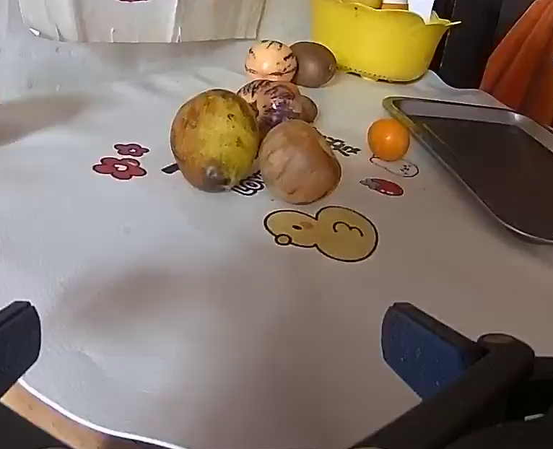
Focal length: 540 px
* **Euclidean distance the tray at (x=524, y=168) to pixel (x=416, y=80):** 301 mm
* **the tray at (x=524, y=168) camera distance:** 471 mm
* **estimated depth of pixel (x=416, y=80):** 728 mm
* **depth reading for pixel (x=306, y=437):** 169 mm
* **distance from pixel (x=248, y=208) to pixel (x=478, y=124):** 380 mm
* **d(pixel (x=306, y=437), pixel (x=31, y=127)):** 274 mm
